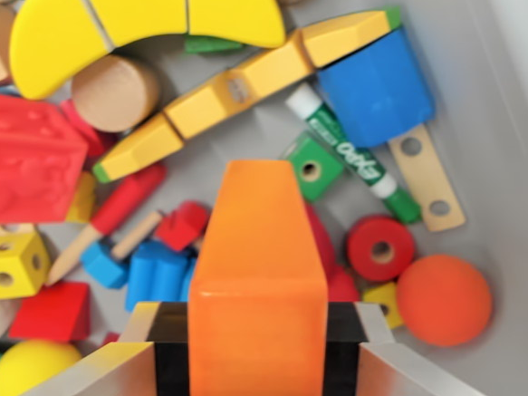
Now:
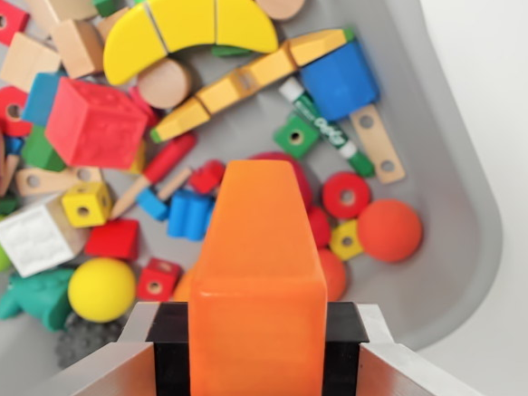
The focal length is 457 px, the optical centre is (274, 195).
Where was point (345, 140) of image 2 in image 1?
[381, 173]
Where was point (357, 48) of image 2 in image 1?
[405, 40]
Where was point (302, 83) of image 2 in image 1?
[319, 93]
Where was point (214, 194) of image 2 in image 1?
[193, 247]
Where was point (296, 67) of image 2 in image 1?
[313, 69]
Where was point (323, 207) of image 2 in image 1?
[349, 264]
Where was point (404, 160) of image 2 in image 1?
[464, 200]
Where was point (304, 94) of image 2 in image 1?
[323, 108]
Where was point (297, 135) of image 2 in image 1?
[312, 167]
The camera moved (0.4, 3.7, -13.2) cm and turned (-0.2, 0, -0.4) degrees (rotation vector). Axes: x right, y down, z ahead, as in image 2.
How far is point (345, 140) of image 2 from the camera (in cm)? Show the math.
In image 1: (381, 173)
Lens distortion: small
With the camera's turn undone = (381, 173) rotated by (0.2, 0, 0.4) degrees = (381, 172)
Parallax in x = 381 - 345 = 36 px
Pixels from centre = 381 - 274 = 107 px
Depth = (focal length × move right - pixels from centre × move ahead) / parallax = (457 × 0.4 - 107 × (-13.2)) / 36 = (182.8 - (-1412.4)) / 36 = 1595.2 / 36 = 44.3 cm
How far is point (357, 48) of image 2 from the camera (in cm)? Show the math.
In image 1: (405, 40)
Lens distortion: small
With the camera's turn undone = (405, 40) rotated by (0.2, 0, 0.4) degrees = (406, 39)
Parallax in x = 406 - 357 = 49 px
Pixels from centre = 406 - 274 = 132 px
Depth = (focal length × move right - pixels from centre × move ahead) / parallax = (457 × 0.4 - 132 × (-13.2)) / 49 = (182.8 - (-1742.4)) / 49 = 1925.2 / 49 = 39.3 cm
